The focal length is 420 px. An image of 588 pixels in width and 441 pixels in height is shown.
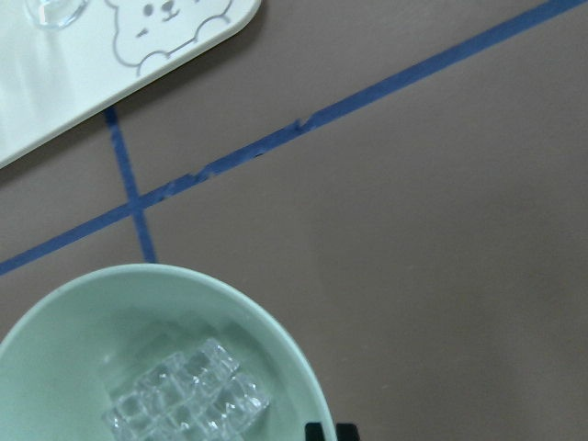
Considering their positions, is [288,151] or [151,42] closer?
[288,151]

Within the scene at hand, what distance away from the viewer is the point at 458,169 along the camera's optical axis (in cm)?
24.5

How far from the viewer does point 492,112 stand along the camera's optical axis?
242 mm

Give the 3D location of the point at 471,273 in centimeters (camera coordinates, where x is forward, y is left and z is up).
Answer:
(23.8, -9.9, -3.0)

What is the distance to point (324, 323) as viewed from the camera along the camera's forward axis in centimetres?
26.0

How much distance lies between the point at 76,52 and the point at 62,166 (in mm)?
91

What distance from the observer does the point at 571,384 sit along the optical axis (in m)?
0.22

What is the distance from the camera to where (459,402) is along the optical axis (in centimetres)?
23.4

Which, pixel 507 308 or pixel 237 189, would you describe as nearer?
pixel 507 308

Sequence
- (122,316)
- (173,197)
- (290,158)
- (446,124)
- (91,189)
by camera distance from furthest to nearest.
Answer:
(91,189), (173,197), (290,158), (446,124), (122,316)

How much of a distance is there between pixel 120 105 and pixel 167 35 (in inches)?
2.45

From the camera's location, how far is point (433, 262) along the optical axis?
0.803 ft

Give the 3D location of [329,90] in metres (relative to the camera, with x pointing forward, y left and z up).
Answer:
(0.271, -0.022, 0.082)

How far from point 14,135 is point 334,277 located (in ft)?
0.94

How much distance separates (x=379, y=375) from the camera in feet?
0.81

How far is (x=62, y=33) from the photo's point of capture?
34.0 centimetres

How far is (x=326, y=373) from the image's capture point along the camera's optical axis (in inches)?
10.09

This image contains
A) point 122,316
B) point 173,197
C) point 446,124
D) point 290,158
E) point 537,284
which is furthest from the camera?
point 173,197

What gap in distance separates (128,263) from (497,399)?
250mm

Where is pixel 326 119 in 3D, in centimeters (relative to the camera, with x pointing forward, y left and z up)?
(27.0, -2.0, 6.3)

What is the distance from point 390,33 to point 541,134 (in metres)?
0.11

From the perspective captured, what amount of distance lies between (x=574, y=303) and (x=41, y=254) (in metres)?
0.36

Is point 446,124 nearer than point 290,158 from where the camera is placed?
Yes
